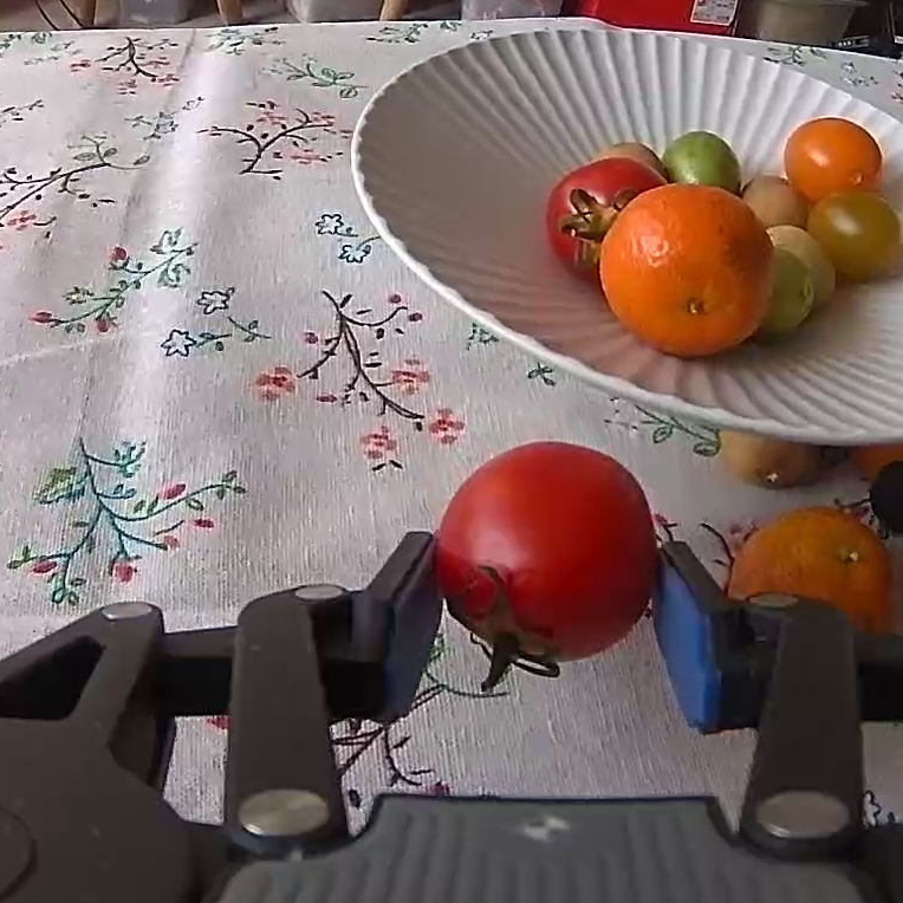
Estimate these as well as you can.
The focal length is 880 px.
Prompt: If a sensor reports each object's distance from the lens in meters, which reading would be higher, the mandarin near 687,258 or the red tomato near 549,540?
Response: the mandarin

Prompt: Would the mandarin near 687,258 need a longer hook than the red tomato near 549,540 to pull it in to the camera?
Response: yes

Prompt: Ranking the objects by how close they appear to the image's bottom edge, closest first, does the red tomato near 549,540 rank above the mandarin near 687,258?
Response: yes

